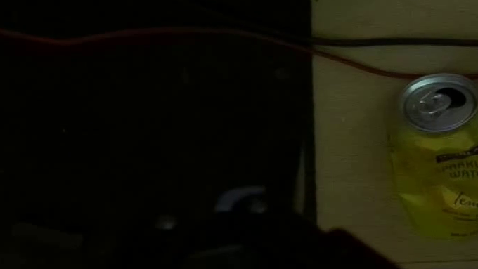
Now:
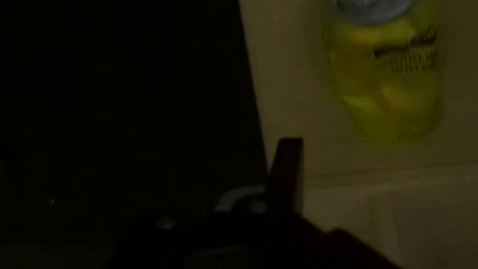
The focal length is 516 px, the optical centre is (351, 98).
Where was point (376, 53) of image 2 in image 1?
[437, 159]
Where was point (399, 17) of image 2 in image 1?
[460, 129]
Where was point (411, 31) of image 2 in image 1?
[470, 141]
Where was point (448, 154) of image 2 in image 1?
out of view
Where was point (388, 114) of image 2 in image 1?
[442, 212]
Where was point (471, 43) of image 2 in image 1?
out of view
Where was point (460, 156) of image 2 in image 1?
out of view
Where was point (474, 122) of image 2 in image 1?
out of view
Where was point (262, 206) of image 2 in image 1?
on the gripper
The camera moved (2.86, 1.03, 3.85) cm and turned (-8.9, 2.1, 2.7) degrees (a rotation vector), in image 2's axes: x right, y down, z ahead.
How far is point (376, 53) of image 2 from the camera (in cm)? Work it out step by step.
Match in image 1: (437, 159)
Lens distortion: small
With the camera's turn undone = (437, 159) rotated by (8.9, -2.1, -2.7) degrees = (418, 75)
Disparity in x = 418 − 376 = 42 px
Pixels from centre = 418 − 351 = 67 px
Depth = (focal length × move right − pixels from centre × move ahead) / disparity = (516 × 2.86 − 67 × 3.85) / 42 = (1475.76 − 257.95) / 42 = 1217.81 / 42 = 29.0 cm
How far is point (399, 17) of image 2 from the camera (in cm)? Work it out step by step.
Match in image 1: (460, 129)
Lens distortion: small
With the camera's turn undone = (460, 129) rotated by (8.9, -2.1, -2.7) degrees = (440, 44)
Disparity in x = 440 − 399 = 41 px
Pixels from centre = 440 − 351 = 89 px
Depth = (focal length × move right − pixels from centre × move ahead) / disparity = (516 × 2.86 − 89 × 3.85) / 41 = (1475.76 − 342.65) / 41 = 1133.11 / 41 = 27.6 cm
